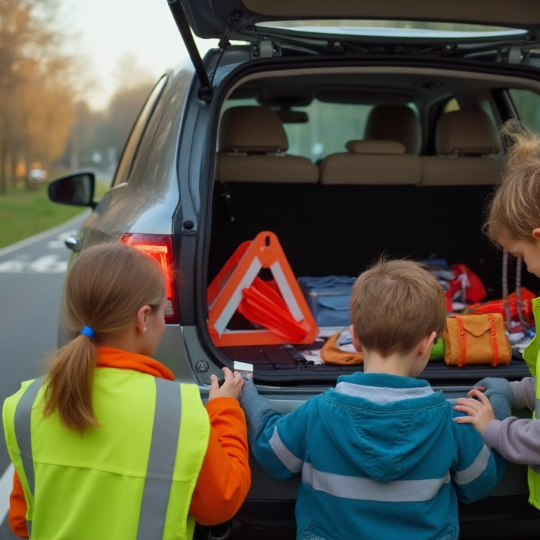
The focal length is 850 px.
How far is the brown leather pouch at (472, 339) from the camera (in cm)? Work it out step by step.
Edges: (442, 338), (507, 338)
True size ≈ 22.2 cm
Apparent size = 507 - 442 = 65 px
Distance from the camera = focal length × true size / apparent size = 850 × 22.2 / 65 = 290.3 cm
